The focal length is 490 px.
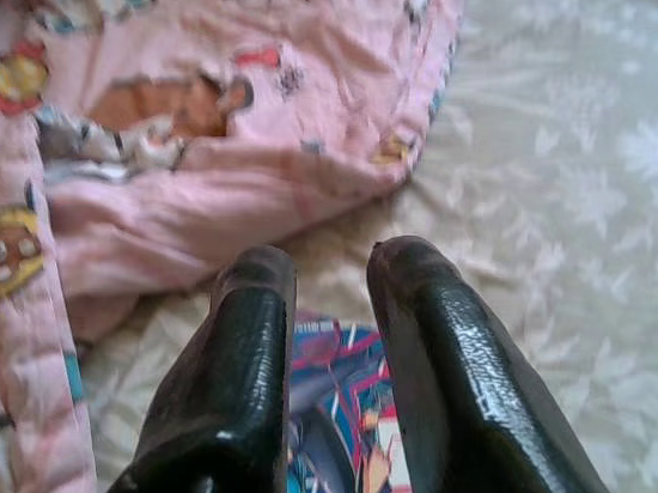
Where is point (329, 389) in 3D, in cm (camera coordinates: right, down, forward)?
(0.0, 10.0, 33.8)

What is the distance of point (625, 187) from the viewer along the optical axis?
0.476m

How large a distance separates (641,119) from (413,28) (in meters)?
0.298

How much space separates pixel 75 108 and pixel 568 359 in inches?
21.21

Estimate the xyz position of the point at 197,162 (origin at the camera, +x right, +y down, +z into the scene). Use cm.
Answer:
(-11.7, -7.6, 42.3)

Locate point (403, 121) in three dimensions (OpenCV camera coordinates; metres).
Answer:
(0.078, -0.132, 0.497)

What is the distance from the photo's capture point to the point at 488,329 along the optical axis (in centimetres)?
6.4

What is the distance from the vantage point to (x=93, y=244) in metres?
0.357

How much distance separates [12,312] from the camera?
32.5 centimetres

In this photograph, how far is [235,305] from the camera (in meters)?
0.069

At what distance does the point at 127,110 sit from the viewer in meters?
0.512

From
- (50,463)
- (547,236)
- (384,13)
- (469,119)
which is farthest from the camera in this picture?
(384,13)

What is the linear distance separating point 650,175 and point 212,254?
1.455ft

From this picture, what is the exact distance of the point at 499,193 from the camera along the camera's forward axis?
471mm

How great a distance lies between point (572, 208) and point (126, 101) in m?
0.480

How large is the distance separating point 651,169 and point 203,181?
45.0cm

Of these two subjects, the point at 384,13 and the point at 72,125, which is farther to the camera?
the point at 384,13

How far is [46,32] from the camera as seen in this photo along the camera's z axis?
23.86 inches

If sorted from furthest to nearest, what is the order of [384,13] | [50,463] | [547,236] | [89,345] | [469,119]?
[384,13] > [469,119] > [547,236] > [89,345] > [50,463]

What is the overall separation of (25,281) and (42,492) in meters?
0.137

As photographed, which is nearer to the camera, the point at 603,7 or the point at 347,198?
the point at 347,198

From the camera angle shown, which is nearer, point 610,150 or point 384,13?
point 610,150

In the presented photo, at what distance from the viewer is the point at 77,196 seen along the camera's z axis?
382 mm
